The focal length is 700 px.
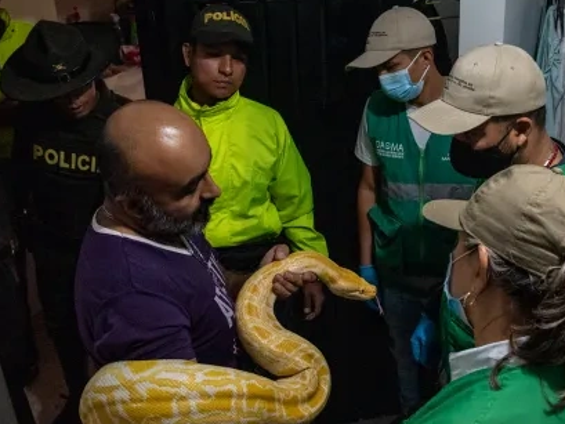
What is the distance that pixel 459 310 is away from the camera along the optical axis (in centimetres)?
145

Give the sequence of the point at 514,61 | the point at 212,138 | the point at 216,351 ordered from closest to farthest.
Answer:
the point at 216,351
the point at 514,61
the point at 212,138

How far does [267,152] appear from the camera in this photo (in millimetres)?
2446

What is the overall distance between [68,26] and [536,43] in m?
1.90

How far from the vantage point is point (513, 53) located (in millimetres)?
2050

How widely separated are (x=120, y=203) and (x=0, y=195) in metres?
1.27

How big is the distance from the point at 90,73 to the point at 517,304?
1755 millimetres

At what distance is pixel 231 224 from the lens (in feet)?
8.00

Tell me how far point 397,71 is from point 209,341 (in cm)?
124

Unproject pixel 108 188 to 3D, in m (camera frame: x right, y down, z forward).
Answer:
(-0.38, -0.05, 1.61)

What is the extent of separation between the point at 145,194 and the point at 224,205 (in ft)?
2.83

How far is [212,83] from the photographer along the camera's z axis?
2.40m

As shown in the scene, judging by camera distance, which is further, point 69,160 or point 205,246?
point 69,160

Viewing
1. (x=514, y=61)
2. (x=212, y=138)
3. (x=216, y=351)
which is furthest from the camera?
(x=212, y=138)

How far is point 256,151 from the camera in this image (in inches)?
95.2

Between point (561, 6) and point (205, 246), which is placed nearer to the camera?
point (205, 246)

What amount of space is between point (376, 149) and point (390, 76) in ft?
0.90

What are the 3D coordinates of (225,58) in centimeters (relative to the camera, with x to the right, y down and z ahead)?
(-19, -52, 240)

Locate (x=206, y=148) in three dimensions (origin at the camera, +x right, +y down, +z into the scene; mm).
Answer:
(-173, -147, 1636)

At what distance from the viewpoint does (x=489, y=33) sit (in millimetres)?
2563

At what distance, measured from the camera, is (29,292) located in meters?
4.03

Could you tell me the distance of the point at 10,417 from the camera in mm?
2577

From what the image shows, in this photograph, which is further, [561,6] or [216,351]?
[561,6]
